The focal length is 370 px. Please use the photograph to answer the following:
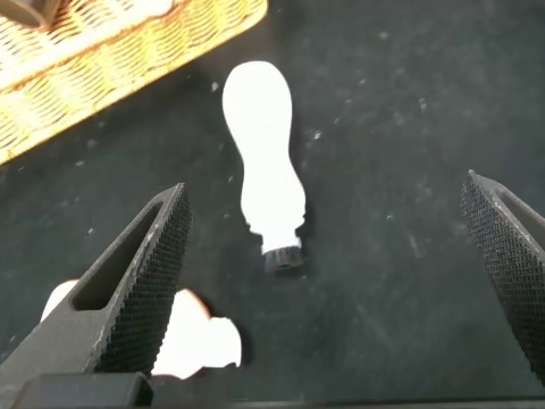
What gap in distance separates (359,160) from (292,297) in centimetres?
11.8

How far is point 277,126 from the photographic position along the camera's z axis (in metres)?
0.26

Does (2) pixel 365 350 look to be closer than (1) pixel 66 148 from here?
Yes

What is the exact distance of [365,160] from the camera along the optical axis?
0.29 metres

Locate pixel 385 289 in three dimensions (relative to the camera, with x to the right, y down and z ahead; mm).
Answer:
(82, 61, 261)

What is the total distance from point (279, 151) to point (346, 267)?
0.10 meters

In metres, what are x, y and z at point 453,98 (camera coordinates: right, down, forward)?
(0.160, -0.094, 0.312)

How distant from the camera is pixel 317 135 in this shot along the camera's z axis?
291mm

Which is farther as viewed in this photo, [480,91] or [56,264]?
[480,91]

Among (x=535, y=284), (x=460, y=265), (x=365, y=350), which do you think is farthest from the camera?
(x=460, y=265)

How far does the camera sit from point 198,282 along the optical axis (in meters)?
0.26

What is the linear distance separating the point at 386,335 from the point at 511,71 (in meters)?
0.27

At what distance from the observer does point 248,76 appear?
0.26m

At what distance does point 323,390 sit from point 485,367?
118mm

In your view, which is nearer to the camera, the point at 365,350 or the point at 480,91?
the point at 365,350

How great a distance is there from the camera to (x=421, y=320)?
256mm

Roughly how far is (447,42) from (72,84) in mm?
315

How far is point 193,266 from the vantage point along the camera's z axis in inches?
10.21

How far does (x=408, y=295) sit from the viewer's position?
0.26m

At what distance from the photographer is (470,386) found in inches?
9.61

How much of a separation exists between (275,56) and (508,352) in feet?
0.96

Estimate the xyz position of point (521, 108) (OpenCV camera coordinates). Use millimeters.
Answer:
(227, -87, 316)

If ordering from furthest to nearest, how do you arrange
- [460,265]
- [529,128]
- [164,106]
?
[529,128] > [164,106] > [460,265]
